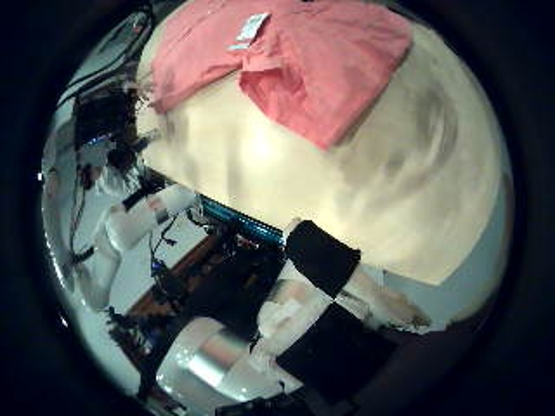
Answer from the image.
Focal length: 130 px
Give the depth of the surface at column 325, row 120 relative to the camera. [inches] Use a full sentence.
The distance between the lens and the surface at column 325, row 120 is 4.2 inches.
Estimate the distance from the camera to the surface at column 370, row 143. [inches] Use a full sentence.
Relative to the camera, the surface at column 370, row 143 sits at a depth of 4.7 inches.
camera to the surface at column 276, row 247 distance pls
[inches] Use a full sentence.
From the viewpoint of this photo, the surface at column 276, row 247 is 14.4 inches away.
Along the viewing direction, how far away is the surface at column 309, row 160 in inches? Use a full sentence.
The distance between the lens and the surface at column 309, row 160 is 6.5 inches.
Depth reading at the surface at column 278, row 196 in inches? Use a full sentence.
The camera sees the surface at column 278, row 196 at a depth of 8.6 inches.
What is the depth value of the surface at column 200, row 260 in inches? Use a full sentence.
In this image, the depth of the surface at column 200, row 260 is roughly 10.9 inches.
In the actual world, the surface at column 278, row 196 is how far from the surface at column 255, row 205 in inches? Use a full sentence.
Measured point to point, the surface at column 278, row 196 and the surface at column 255, row 205 are 2.2 inches apart.
